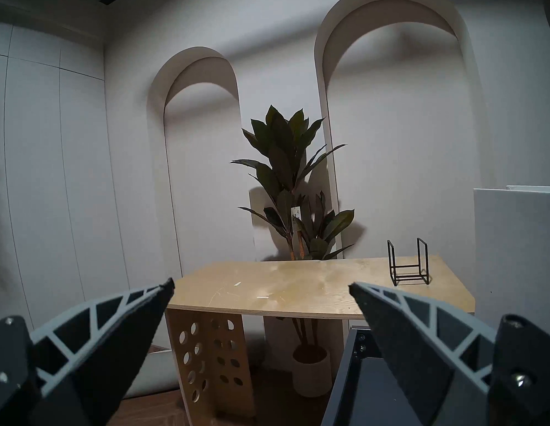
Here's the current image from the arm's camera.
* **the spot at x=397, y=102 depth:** 5 ft.
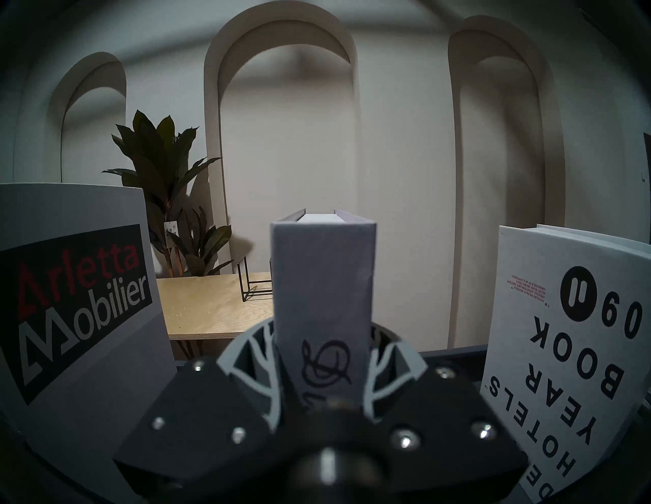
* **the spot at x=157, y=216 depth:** 3 ft.
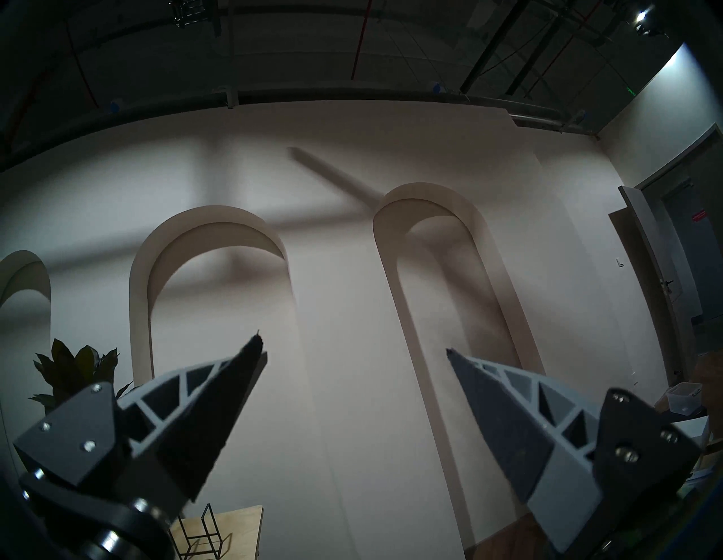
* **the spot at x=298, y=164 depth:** 5 ft.
